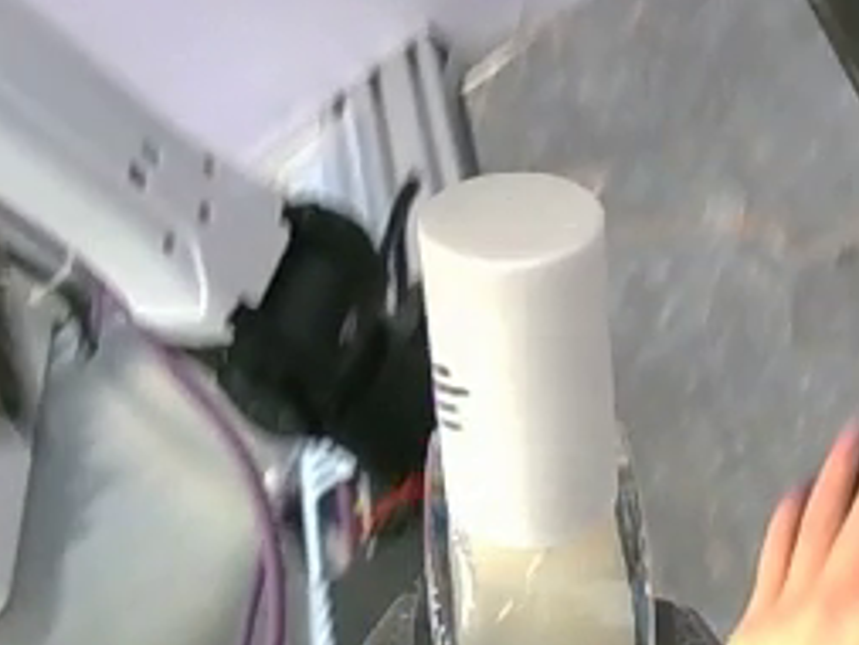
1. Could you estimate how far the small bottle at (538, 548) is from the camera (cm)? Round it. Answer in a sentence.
The depth of the small bottle at (538, 548) is 12 centimeters.
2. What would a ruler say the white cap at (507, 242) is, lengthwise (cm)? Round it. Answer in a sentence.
The physical length of the white cap at (507, 242) comes to roughly 3 centimeters.
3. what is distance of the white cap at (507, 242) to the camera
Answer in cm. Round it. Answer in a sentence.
Looking through the camera, the white cap at (507, 242) is about 11 centimeters away.
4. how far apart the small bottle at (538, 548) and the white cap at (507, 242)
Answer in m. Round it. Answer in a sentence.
A string stretched from the small bottle at (538, 548) to the white cap at (507, 242) would measure 0.03 meters.
